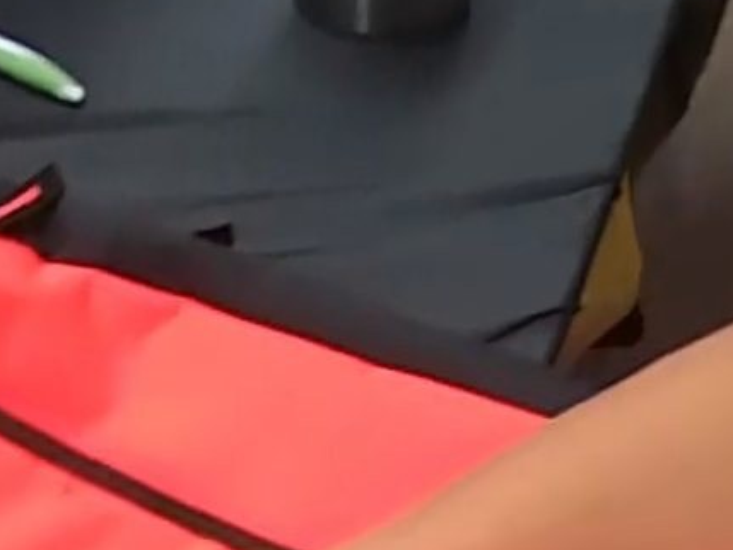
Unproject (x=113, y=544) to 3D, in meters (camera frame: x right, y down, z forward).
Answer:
(-0.079, 0.084, 0.389)

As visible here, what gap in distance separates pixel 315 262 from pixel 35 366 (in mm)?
139

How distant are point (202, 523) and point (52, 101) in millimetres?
282

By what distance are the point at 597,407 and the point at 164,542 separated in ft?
0.460

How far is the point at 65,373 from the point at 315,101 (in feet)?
1.221

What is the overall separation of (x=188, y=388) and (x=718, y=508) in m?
0.187

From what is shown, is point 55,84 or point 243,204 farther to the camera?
point 55,84

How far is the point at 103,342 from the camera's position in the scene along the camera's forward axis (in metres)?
0.442

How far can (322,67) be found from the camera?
75.9 cm

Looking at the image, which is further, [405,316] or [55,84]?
[55,84]

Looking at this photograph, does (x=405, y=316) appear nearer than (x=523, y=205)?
Yes

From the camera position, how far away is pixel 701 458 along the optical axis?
0.346 meters

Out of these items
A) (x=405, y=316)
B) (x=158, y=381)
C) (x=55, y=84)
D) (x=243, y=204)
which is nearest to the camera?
(x=158, y=381)

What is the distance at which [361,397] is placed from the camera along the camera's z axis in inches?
17.70

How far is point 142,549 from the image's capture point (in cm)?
39.2

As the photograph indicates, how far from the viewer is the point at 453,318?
50.6 cm

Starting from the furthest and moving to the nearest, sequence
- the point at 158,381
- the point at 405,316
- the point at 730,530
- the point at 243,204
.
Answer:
the point at 243,204, the point at 405,316, the point at 158,381, the point at 730,530

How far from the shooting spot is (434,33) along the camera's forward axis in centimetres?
71.6

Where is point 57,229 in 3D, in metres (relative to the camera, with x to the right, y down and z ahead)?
(-0.115, -0.017, 0.466)

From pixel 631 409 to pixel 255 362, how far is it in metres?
0.143

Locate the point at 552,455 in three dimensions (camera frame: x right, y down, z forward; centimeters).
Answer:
(5.2, 5.0, 35.6)

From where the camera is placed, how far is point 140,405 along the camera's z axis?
1.444 feet

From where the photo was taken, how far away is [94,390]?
437mm
